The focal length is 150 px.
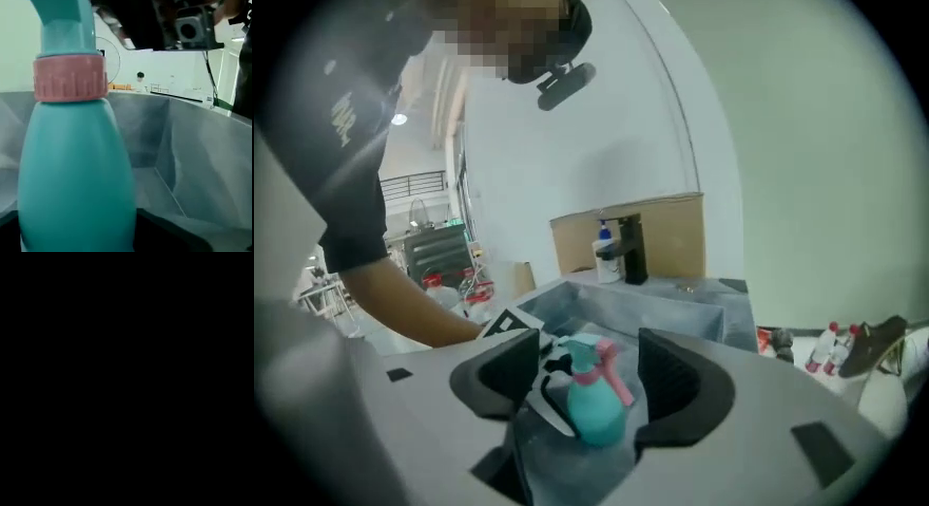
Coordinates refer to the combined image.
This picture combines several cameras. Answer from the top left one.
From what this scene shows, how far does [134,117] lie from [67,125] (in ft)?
0.615

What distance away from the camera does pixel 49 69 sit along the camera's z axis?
0.050 meters

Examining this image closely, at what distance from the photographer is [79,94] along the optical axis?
5.3 cm

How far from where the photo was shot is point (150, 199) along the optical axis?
20.3cm

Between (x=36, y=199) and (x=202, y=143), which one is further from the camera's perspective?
(x=202, y=143)

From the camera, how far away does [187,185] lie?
194mm

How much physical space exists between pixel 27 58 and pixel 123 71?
11.512 ft

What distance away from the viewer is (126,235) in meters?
0.066

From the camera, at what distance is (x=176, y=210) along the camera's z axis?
7.60 inches

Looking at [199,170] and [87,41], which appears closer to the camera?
[87,41]

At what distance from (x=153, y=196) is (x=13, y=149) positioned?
240 millimetres

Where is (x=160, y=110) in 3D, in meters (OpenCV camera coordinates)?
(0.056, -0.024, 0.246)

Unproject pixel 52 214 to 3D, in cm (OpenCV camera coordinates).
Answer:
(-2.9, 3.8, 4.9)

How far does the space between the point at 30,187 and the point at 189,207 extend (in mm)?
199

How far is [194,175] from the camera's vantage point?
0.185 meters

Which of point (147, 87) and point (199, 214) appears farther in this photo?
point (147, 87)

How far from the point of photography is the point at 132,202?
0.069 meters
